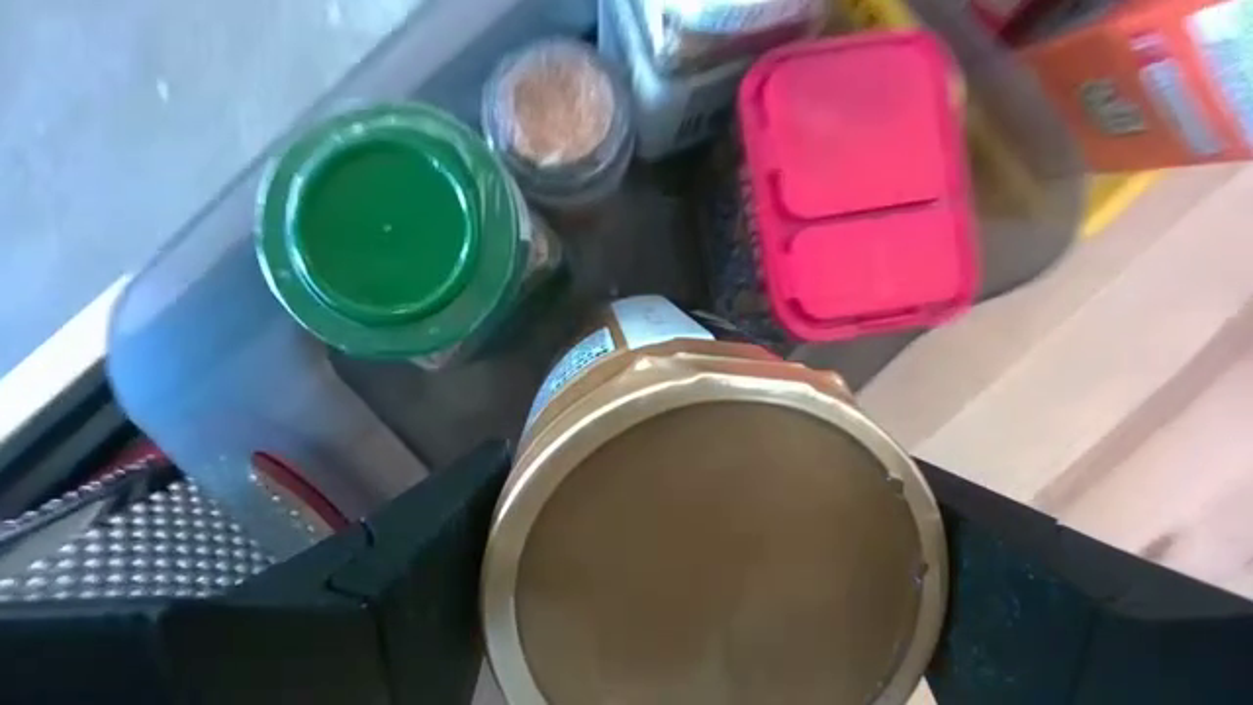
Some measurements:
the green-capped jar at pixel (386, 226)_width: 1.9 inches
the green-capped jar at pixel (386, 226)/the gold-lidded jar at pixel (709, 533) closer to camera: the gold-lidded jar
